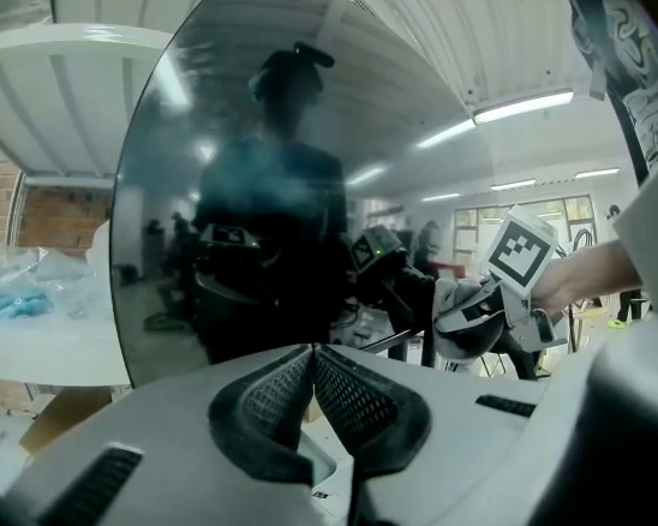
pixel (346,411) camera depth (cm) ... 8
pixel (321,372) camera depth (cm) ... 10
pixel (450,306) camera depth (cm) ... 25
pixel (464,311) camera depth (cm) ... 22
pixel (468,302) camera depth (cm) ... 22
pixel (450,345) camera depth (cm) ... 24
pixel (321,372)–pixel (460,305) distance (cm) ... 23
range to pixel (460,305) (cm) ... 23
